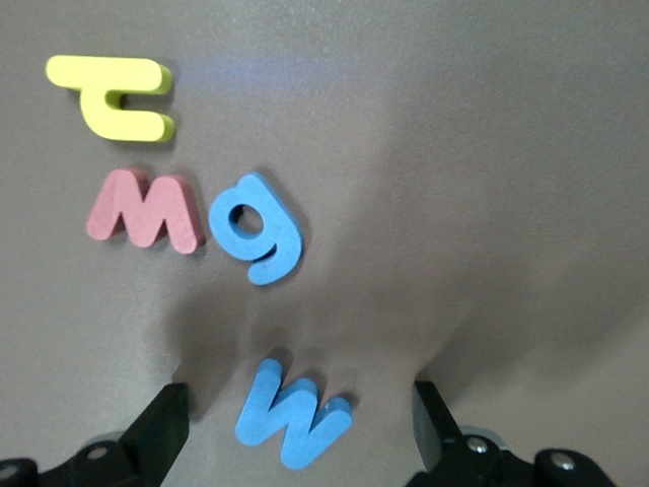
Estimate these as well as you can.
Q1. To point the jaws dead-on at the blue letter located at column 274, row 249, how much should they move horizontally and vertically in the gripper's own frame?
A1. You'd go 0.007 m left and 0.062 m up.

